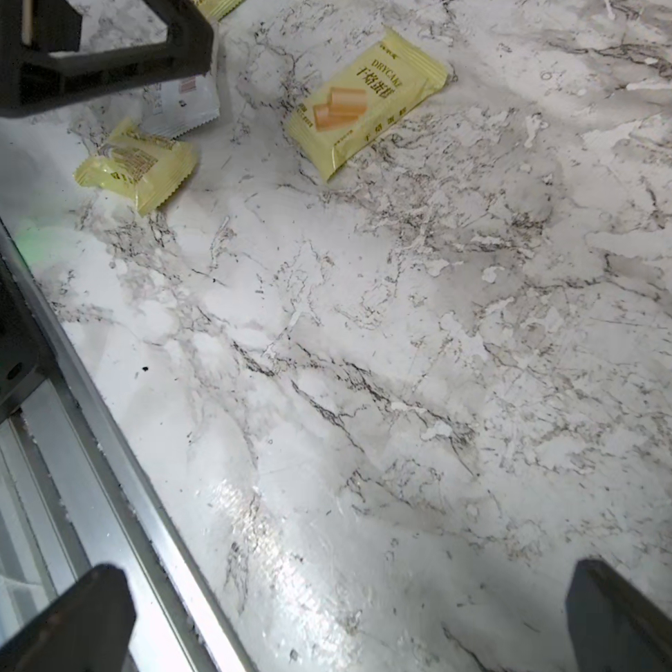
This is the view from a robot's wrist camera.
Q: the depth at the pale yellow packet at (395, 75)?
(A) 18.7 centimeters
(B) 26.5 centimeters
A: B
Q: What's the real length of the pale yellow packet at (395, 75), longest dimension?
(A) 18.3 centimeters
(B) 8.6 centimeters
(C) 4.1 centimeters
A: B
